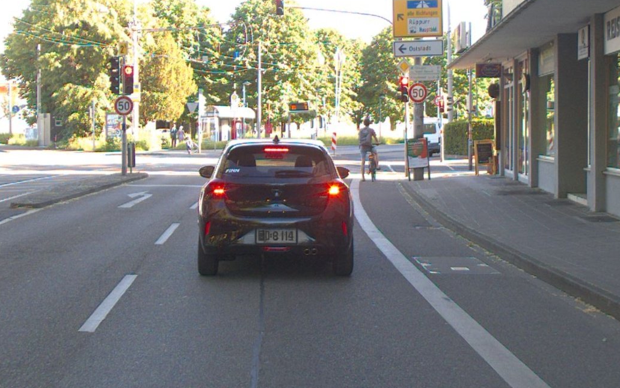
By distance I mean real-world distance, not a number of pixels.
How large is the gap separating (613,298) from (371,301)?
2.19 m

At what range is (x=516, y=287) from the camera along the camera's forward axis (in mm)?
10172

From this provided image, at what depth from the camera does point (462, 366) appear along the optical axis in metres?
6.70

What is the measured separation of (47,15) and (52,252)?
2378 inches

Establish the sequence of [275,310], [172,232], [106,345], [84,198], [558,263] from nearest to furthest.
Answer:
[106,345]
[275,310]
[558,263]
[172,232]
[84,198]

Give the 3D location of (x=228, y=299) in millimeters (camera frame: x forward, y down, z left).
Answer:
(9336, 957, 773)

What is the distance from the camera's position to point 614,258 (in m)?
10.9

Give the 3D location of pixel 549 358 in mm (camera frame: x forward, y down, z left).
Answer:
(6891, 1098, -1684)

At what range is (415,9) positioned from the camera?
1168 inches

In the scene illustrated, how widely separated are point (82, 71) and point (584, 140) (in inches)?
2269

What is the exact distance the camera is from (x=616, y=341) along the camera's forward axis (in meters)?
7.46

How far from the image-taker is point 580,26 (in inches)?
704

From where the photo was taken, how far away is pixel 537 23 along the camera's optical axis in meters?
17.2

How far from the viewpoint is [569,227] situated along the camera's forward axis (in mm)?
14118

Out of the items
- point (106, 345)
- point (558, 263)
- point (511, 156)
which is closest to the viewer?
point (106, 345)

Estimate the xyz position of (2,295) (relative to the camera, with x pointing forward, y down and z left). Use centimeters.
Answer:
(919, 91, 288)

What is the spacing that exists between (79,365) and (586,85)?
15034mm

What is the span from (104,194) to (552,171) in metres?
10.6

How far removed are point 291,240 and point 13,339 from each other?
3.33 meters

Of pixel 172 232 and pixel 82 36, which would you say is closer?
pixel 172 232

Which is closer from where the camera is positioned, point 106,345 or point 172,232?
point 106,345

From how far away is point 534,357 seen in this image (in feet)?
22.8

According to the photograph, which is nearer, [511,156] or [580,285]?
[580,285]
